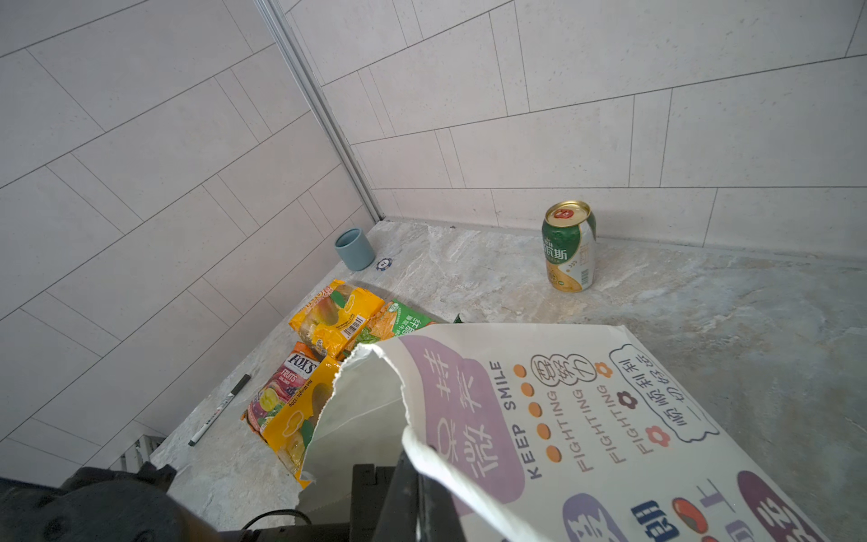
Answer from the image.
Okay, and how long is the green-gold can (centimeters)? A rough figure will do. 12cm
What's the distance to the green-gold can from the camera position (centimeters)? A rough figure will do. 39cm
